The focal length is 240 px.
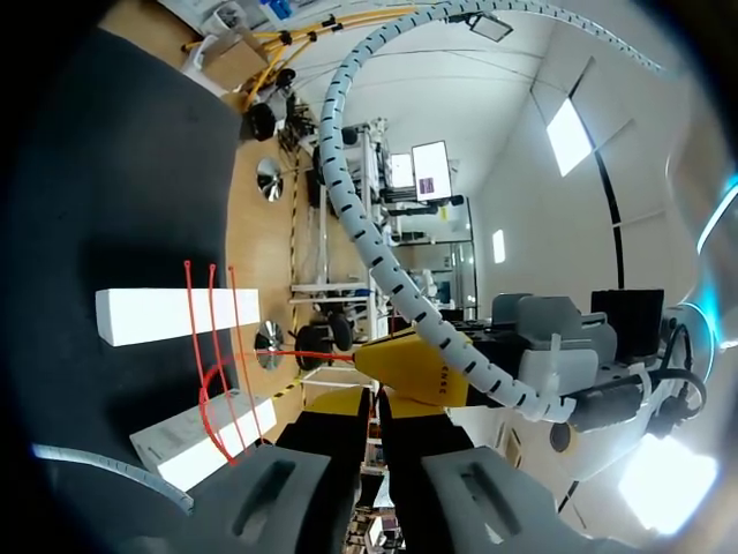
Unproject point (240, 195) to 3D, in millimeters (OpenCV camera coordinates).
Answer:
(-929, -596, 1421)

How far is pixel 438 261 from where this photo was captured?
5625mm

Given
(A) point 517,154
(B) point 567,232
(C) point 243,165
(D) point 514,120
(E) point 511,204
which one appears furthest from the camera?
(E) point 511,204

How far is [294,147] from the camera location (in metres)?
2.044

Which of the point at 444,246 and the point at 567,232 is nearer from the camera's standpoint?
the point at 567,232

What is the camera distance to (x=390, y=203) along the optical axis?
3.097m

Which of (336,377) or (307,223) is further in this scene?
(336,377)

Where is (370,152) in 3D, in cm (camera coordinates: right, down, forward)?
(-3.8, -114.9, 195.4)

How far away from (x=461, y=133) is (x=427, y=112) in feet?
2.442

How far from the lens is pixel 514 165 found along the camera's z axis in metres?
2.874

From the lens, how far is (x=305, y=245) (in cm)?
231.9

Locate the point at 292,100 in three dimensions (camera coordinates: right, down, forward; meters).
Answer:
(-0.830, -1.817, 1.842)

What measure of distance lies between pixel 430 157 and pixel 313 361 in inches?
82.73

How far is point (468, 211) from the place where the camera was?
5353 mm

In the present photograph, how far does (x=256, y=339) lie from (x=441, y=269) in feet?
15.665

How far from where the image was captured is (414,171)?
2228 millimetres

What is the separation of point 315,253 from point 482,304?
14.210ft

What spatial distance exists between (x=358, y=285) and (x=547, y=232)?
2262mm

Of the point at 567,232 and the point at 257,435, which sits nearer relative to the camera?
the point at 257,435

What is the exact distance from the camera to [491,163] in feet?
12.369

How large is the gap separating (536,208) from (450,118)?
1.603 metres

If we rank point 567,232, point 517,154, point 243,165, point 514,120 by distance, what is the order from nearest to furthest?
point 243,165 → point 567,232 → point 514,120 → point 517,154

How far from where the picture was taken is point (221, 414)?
1.008ft
